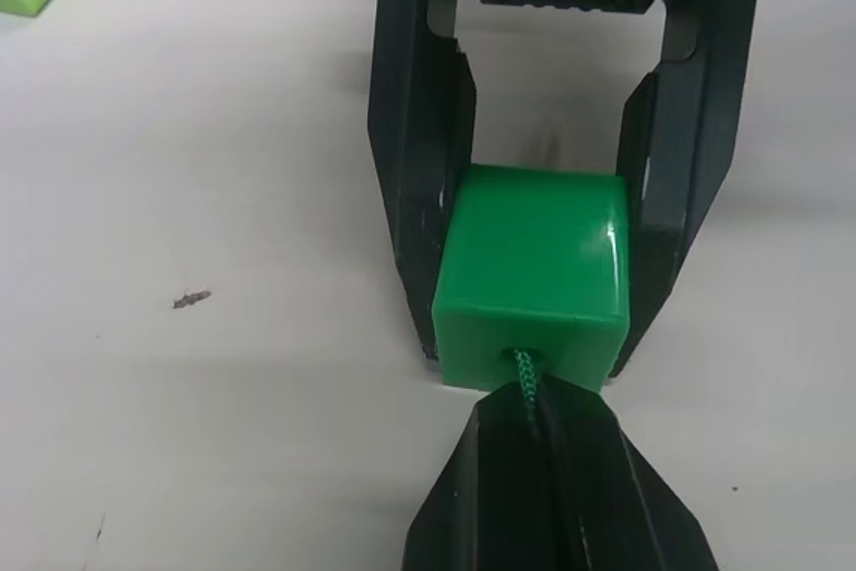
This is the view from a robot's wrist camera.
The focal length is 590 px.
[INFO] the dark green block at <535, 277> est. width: 2.9 centimeters
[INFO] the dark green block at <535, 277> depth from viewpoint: 8.9 centimeters
